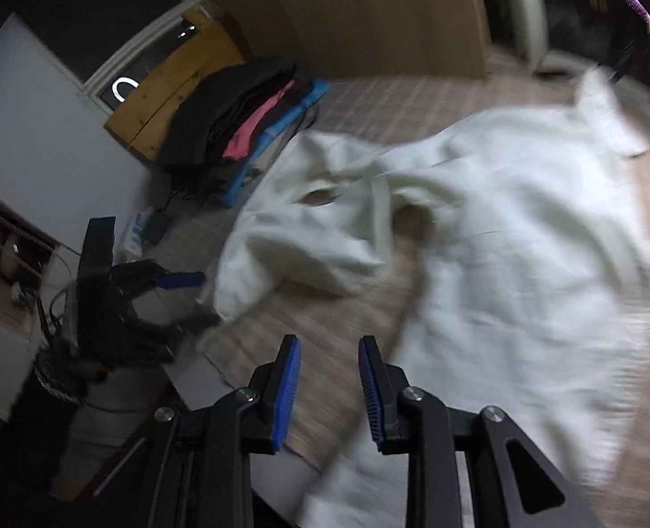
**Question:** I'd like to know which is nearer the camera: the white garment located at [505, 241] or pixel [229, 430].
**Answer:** The closer one is pixel [229, 430].

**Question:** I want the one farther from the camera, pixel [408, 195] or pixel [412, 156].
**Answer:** It would be pixel [412, 156].

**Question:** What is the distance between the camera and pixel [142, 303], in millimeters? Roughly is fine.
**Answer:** The depth is 491 millimetres.

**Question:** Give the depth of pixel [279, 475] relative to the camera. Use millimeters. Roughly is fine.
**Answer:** Roughly 223 millimetres.

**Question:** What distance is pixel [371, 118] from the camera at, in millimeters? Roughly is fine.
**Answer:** 397 millimetres or so.

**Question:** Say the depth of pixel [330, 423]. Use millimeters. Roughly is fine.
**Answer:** Close to 228 millimetres.

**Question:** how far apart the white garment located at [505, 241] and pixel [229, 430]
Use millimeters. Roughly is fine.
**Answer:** The distance is about 263 millimetres.

